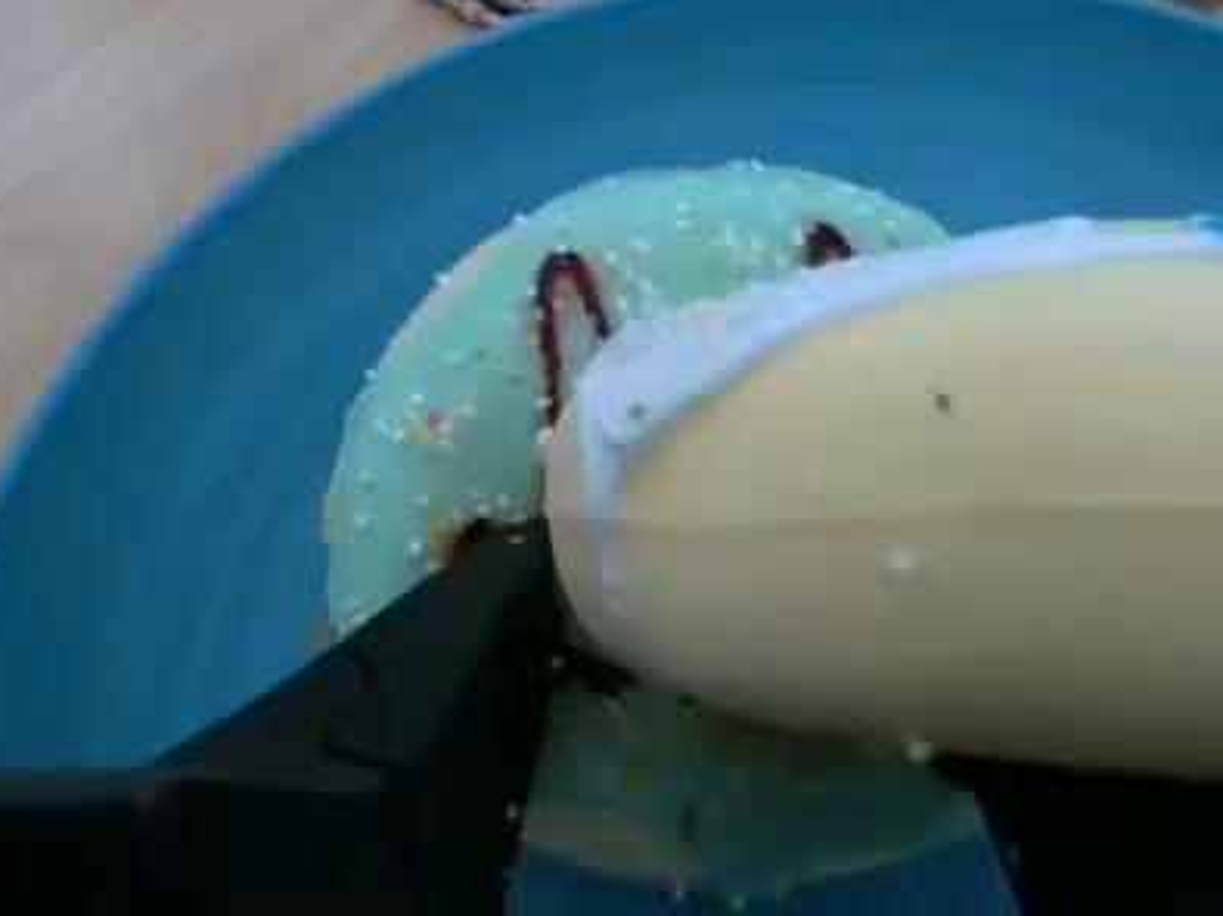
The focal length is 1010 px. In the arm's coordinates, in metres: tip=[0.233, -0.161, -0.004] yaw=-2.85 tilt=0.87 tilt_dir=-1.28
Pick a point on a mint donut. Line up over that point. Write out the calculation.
Mint donut: pixel (535, 389)
Going straight down, the gripper lands at: (728, 544)
Offset right in the picture ≈ -0.020 m
Offset up in the picture ≈ 0.009 m
Picture right, in the arm's axes = (cos(yaw), sin(yaw)) = (cos(-2.85), sin(-2.85)) = (-0.958, -0.287)
Picture up, in the arm's axes = (-sin(yaw), cos(yaw)) = (0.287, -0.958)
Move = offset right · picture right + offset up · picture up = -0.020 · (-0.958, -0.287) + 0.009 · (0.287, -0.958) = (0.022, -0.003) m
Goal = tip + move = (0.233, -0.161) + (0.022, -0.003) = (0.255, -0.164) m
Distance to move = √(0.022² + (-0.003)²) = 0.022 m
Lined up to begin with (within 0.02 m)? 0.022 ≥ 0.02, so no
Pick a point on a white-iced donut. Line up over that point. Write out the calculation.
White-iced donut: pixel (1094, 482)
Going straight down, the gripper lands at: (728, 544)
Offset right in the picture ≈ 0.014 m
Offset up in the picture ≈ -0.017 m, ignoring height (the point only appears above the landing spot because of the viewpoint)
Picture right, in the arm's axes = (cos(yaw), sin(yaw)) = (cos(-2.85), sin(-2.85)) = (-0.958, -0.287)
Picture up, in the arm's axes = (-sin(yaw), cos(yaw)) = (0.287, -0.958)
Move = offset right · picture right + offset up · picture up = 0.014 · (-0.958, -0.287) + (-0.017) · (0.287, -0.958) = (-0.018, 0.012) m
Goal = tip + move = (0.233, -0.161) + (-0.018, 0.012) = (0.215, -0.149) m
Distance to move = √((-0.018)² + 0.012²) = 0.022 m
Lined up to begin with (within 0.02 m)? 0.022 ≥ 0.02, so no
